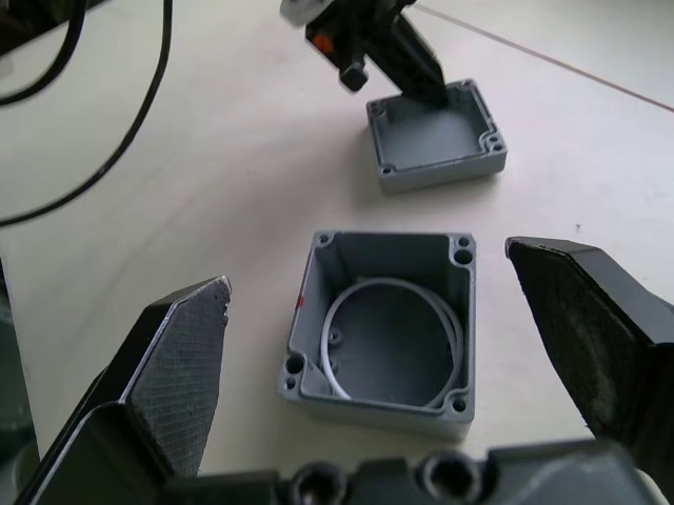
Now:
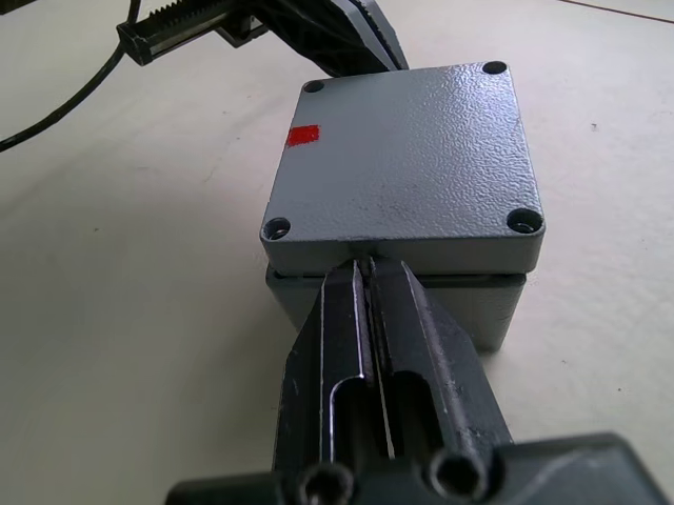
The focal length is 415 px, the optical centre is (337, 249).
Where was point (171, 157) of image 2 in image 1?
[194, 225]
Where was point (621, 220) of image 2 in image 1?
hidden
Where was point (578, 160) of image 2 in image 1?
hidden
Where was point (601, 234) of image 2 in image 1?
hidden
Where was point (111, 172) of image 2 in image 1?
[144, 237]
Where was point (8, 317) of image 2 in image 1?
[68, 371]
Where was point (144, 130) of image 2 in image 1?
[172, 196]
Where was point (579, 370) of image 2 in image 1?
hidden
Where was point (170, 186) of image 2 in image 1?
[193, 256]
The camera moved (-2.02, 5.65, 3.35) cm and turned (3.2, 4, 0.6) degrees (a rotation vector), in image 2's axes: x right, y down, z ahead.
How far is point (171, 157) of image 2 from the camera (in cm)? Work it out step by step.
Match in image 1: (194, 225)
Lens distortion: small
Corrected for the turn = (194, 225) rotated by (-3.2, -4, -0.6) degrees = (161, 250)
Disparity in y = 250 − 157 = 93 px
Pixels from centre = 250 − 249 = 1 px
Depth = (focal length × move down − pixels from centre × move ahead) / disparity = (415 × 5.65 − 1 × 3.35) / 93 = (2344.75 − 3.35) / 93 = 2341.4 / 93 = 25.2 cm
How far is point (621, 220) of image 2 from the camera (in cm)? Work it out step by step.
Match in image 1: hidden, so can't triangulate
Depth by eye ≈ 17.0 cm
